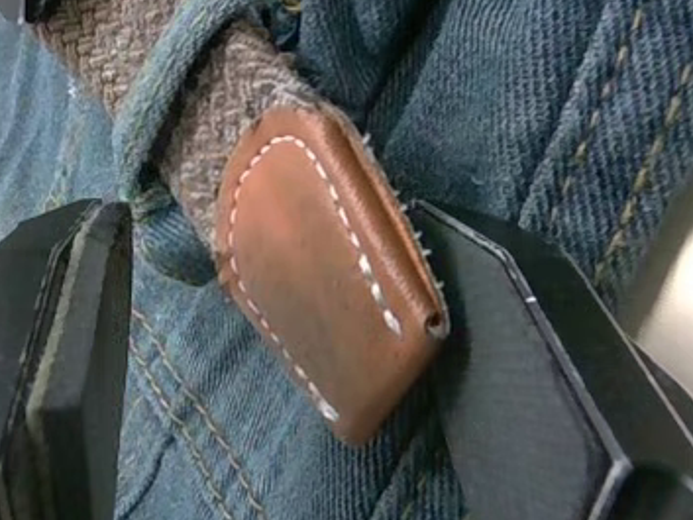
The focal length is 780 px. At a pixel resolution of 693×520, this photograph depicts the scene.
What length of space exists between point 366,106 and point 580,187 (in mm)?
34

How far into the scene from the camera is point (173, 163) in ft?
0.381

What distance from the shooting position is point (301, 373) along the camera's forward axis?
94 mm

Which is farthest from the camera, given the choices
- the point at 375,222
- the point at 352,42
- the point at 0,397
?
the point at 352,42

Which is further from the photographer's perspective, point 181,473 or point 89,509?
point 181,473

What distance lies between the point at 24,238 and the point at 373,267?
0.120 feet

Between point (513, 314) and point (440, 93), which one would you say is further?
point (440, 93)

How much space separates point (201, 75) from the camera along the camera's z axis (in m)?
0.110

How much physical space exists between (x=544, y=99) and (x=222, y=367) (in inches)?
2.69

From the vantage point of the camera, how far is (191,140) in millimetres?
113

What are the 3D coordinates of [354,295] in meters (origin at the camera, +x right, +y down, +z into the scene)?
(0.001, 0.004, 0.086)

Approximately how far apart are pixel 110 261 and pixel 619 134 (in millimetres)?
57

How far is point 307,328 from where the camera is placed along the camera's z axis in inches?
3.66

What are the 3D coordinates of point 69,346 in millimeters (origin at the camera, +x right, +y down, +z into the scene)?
(-23, 7, 63)

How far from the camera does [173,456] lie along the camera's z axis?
13.3 cm

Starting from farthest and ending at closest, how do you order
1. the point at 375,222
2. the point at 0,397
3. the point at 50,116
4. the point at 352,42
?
the point at 50,116 → the point at 352,42 → the point at 375,222 → the point at 0,397

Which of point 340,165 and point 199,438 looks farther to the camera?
point 199,438

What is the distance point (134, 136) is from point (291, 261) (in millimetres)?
40

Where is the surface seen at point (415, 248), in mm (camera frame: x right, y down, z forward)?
(7, -1, 83)

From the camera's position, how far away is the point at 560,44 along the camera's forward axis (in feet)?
0.295

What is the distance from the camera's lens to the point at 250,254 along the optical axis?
0.100 metres

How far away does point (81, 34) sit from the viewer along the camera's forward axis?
131 mm

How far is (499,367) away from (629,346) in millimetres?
11
